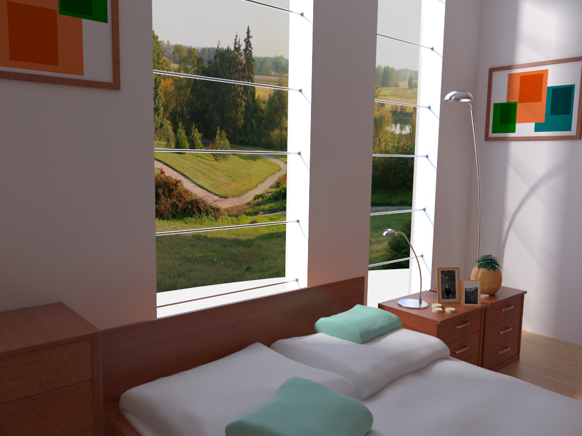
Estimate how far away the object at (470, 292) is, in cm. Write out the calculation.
Opposite edges: (470, 279), (470, 305)
Actual size ≈ 13.4 cm
Size in the image = 305 − 279 = 26 px
Focal length ≈ 500 px
Distance = focal length × actual size ÷ size in the image = 500 × 13.4 ÷ 26 = 257.7 cm
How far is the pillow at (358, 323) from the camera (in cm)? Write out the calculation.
Opposite edges: (314, 326), (401, 321)
Actual size ≈ 40.6 cm
Size in the image = √((401 − 314)² + (326 − 321)²) = 87 px
Distance = focal length × actual size ÷ size in the image = 500 × 40.6 ÷ 87 = 233.3 cm
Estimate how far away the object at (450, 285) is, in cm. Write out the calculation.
Opposite edges: (447, 267), (449, 302)
Actual size ≈ 18.9 cm
Size in the image = √((449 − 447)² + (302 − 267)²) = 35 px
Distance = focal length × actual size ÷ size in the image = 500 × 18.9 ÷ 35 = 270.0 cm
